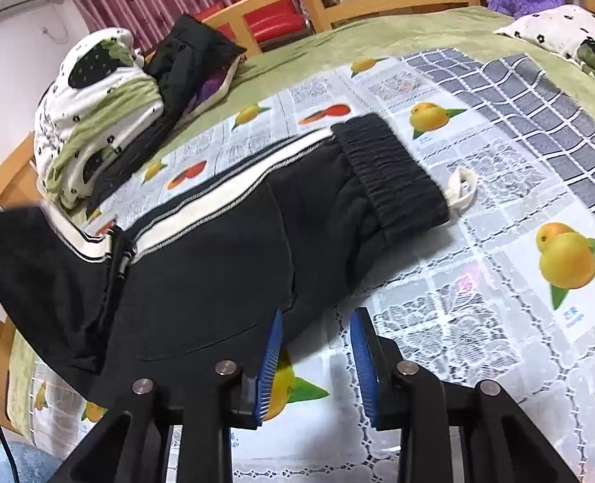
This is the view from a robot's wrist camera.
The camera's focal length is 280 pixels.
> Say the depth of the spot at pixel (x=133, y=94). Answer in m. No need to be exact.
0.56 m
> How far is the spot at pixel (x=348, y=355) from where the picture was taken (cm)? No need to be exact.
17 cm
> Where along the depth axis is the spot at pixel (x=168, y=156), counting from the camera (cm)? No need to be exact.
55 cm
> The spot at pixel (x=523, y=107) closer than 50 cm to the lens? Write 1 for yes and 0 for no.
1
